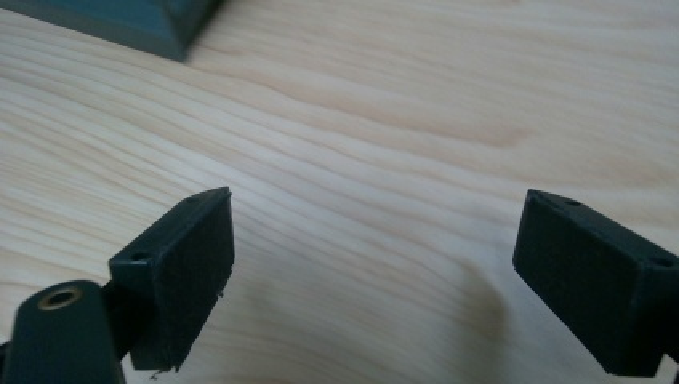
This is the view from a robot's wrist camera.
Prompt: From where the camera is, is the spot at pixel (261,349) the more distant one compared to the spot at pixel (241,149)? Answer yes or no.
Response: no

Prompt: Could you estimate how far the spot at pixel (538,95) is from the camera?
Response: roughly 15.2 cm

Prompt: With the spot at pixel (159,335) as zero, what's the depth of the spot at pixel (506,133)?
Response: roughly 7.6 cm

Prompt: How far is the spot at pixel (351,365) from me, looking through this camera?
Response: roughly 9.7 cm

Prompt: Give the 3D distance separating the spot at pixel (351,365) and the spot at pixel (506,133).
Response: roughly 10.6 cm

Prompt: Depth to the spot at pixel (314,93), please.
Response: roughly 15.3 cm

